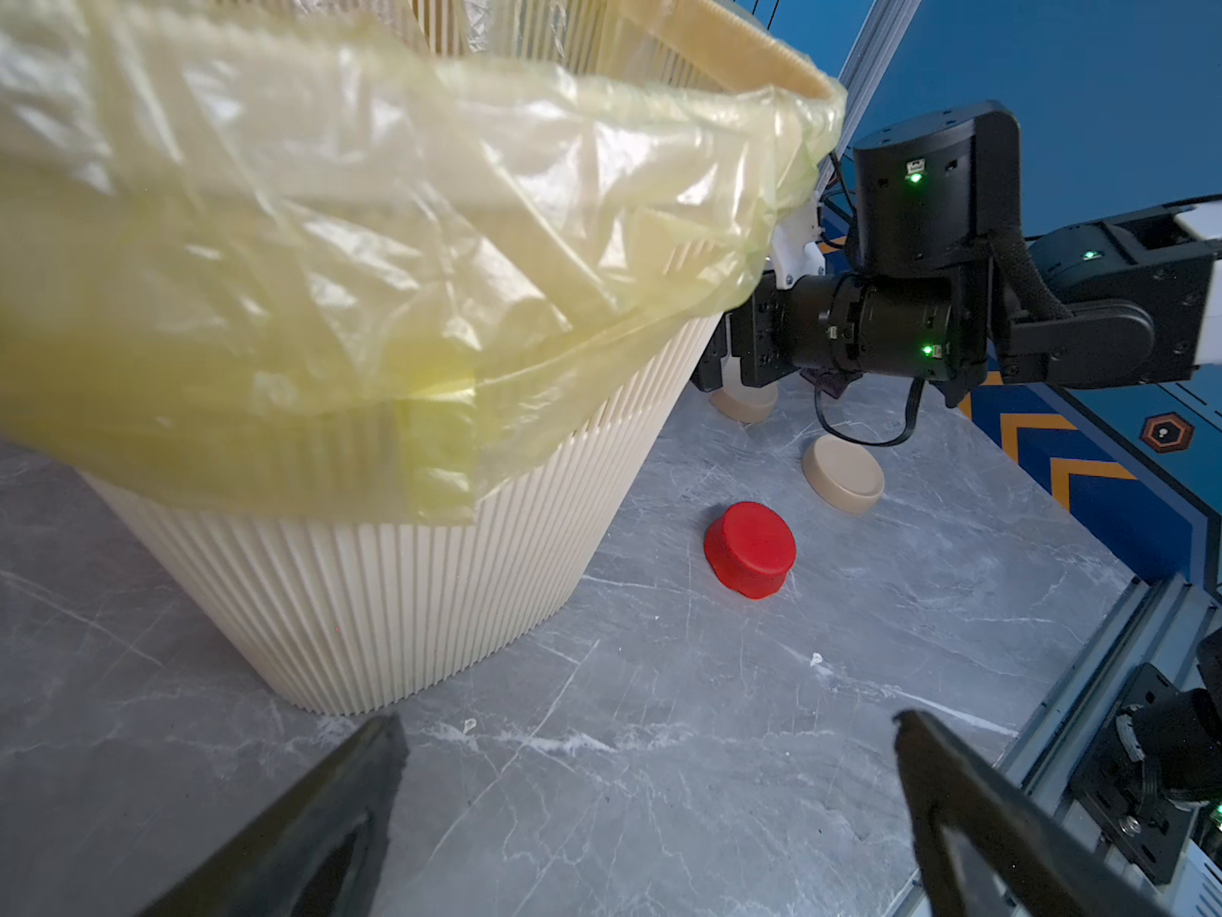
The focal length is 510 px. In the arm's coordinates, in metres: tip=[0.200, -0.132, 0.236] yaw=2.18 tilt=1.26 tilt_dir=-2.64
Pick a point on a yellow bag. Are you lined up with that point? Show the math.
Yellow bag: pixel (316, 256)
Where the gripper would land if lowered straight down: (509, 889)
Gap right in the image ~ -0.063 m
Gap up in the image ~ 0.032 m
Image right, in the arm's axes = (cos(yaw), sin(yaw)) = (cos(2.18), sin(2.18)) = (-0.572, 0.820)
Image up, in the arm's axes = (-sin(yaw), cos(yaw)) = (-0.820, -0.572)
Move = gap right * image right + gap up * image up = -0.063 * (-0.572, 0.820) + 0.032 * (-0.820, -0.572) = (0.010, -0.070) m
Target = tip + move = (0.200, -0.132) + (0.010, -0.070) = (0.210, -0.202) m
Distance to move = sqrt(0.010**2 + (-0.070)**2) = 0.071 m
Lined up (within 0.02 m)? 0.071 >= 0.02, so no
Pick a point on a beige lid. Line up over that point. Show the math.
Beige lid: pixel (841, 469)
Where the gripper would land if lowered straight down: (509, 889)
Gap right in the image ~ 0.257 m
Gap up in the image ~ 0.304 m
Image right, in the arm's axes = (cos(yaw), sin(yaw)) = (cos(2.18), sin(2.18)) = (-0.572, 0.820)
Image up, in the arm's axes = (-sin(yaw), cos(yaw)) = (-0.820, -0.572)
Move = gap right * image right + gap up * image up = 0.257 * (-0.572, 0.820) + 0.304 * (-0.820, -0.572) = (-0.396, 0.037) m
Target = tip + move = (0.200, -0.132) + (-0.396, 0.037) = (-0.196, -0.095) m
Distance to move = sqrt((-0.396)**2 + 0.037**2) = 0.398 m
Lined up before moving (within 0.02 m)? 0.398 >= 0.02, so no
